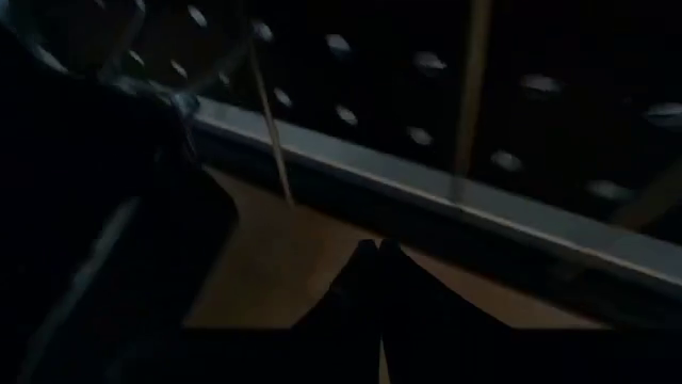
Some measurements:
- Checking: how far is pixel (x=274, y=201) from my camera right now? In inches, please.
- 7.5 in
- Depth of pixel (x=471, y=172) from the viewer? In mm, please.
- 134 mm
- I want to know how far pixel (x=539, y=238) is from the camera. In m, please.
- 0.141 m
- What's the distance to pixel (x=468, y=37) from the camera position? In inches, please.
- 3.6 in
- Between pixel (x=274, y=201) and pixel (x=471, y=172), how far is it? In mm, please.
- 105 mm
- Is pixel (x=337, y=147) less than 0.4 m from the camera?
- yep
